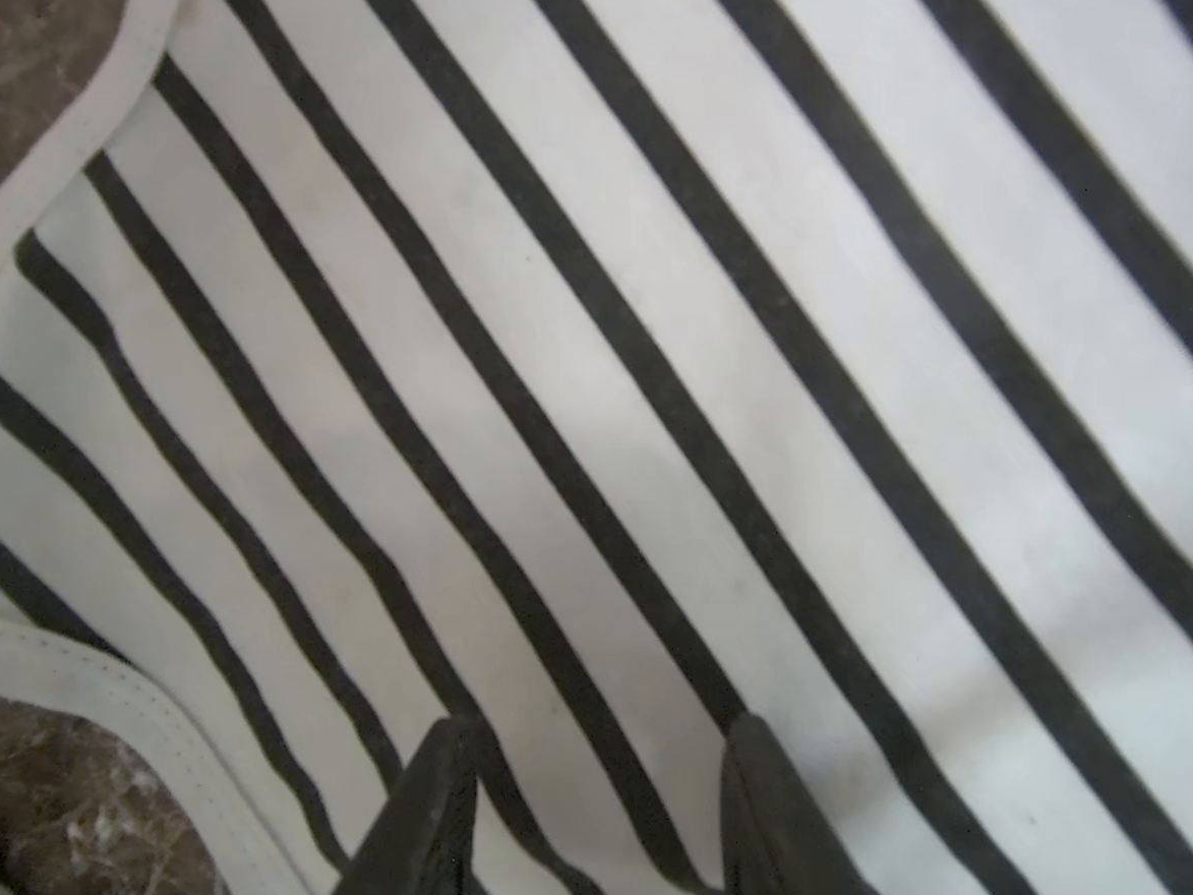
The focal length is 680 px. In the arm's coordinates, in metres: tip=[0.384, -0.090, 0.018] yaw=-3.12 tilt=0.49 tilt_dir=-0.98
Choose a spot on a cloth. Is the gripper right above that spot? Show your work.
Cloth: pixel (806, 243)
Where the gripper would land: (611, 723)
Offset right in the image ≈ 0.027 m
Offset up in the image ≈ 0.065 m
Image right, in the arm's axes = (cos(yaw), sin(yaw)) = (cos(-3.12), sin(-3.12)) = (-1.000, -0.022)
Image up, in the arm's axes = (-sin(yaw), cos(yaw)) = (0.022, -1.000)
Move = offset right * image right + offset up * image up = 0.027 * (-1.000, -0.022) + 0.065 * (0.022, -1.000) = (-0.026, -0.066) m
Target = tip + move = (0.384, -0.090) + (-0.026, -0.066) = (0.358, -0.156) m
Distance to move = sqrt((-0.026)^2 + (-0.066)^2) = 0.071 m
Lined up (within 0.02 m)? 0.071 >= 0.02, so no
